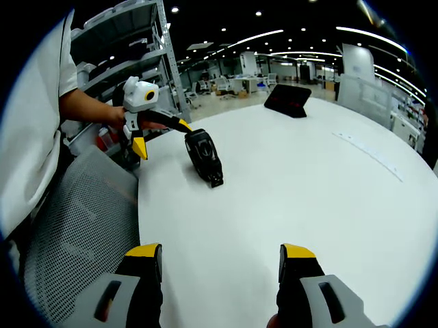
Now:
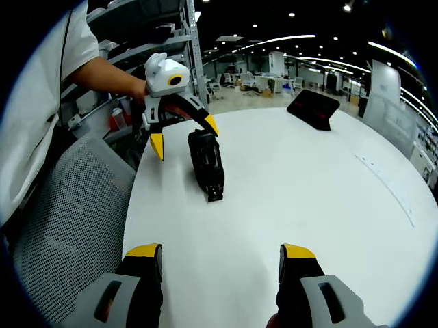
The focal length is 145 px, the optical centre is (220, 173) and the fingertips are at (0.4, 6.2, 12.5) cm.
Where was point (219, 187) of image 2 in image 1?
[218, 174]
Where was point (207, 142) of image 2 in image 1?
[203, 138]
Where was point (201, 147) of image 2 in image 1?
[199, 142]
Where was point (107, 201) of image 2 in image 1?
[117, 208]
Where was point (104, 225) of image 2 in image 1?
[118, 230]
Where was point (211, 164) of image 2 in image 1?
[209, 155]
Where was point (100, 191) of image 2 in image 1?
[109, 199]
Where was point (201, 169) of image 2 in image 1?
[201, 161]
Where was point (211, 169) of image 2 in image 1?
[209, 160]
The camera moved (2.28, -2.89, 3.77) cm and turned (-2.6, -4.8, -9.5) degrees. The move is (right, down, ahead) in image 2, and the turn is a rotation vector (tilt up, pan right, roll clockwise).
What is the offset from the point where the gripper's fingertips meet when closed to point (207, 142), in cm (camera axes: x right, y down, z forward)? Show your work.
Same point in image 1: (203, 138)
Lens distortion: small
With the camera's turn undone = (203, 138) rotated by (2.6, 4.8, 9.5) degrees = (222, 130)
Parallax in x = 222 - 207 = 15 px
Pixels from centre = 222 - 220 = 2 px
Depth = (focal length · move right - pixels from centre · move ahead) / parallax = (145 · 2.28 - 2 · 3.77) / 15 = (330.6 - 7.54) / 15 = 323.06 / 15 = 21.5 cm
Right of the camera = (x - centre x) · depth / focal length = (207 - 220) · 21.5 / 145 = -1.9 cm
Down from the camera = (y - centre y) · depth / focal length = (142 - 173) · 21.5 / 145 = -4.6 cm
Offset = (right, down, depth) - fingertips = (-1.9, -4.6, 21.5) - (0.4, 6.2, 12.5) = (-2.3, -10.8, 9.0) cm
Between the fingers? no
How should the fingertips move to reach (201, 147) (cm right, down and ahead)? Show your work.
Same point in image 1: (199, 142)
Lens distortion: small
With the camera's turn undone = (199, 142) rotated by (2.6, 4.8, 9.5) degrees = (217, 133)
Parallax in x = 217 - 201 = 16 px
Pixels from centre = 217 - 220 = -3 px
Depth = (focal length · move right - pixels from centre · move ahead) / parallax = (145 · 2.28 - (-3) · 3.77) / 16 = (330.6 - (-11.31)) / 16 = 341.91 / 16 = 21.4 cm
Right of the camera = (x - centre x) · depth / focal length = (201 - 220) · 21.4 / 145 = -2.8 cm
Down from the camera = (y - centre y) · depth / focal length = (147 - 173) · 21.4 / 145 = -3.8 cm
Offset = (right, down, depth) - fingertips = (-2.8, -3.8, 21.4) - (0.4, 6.2, 12.5) = (-3.2, -10.0, 8.9) cm
Between the fingers? no
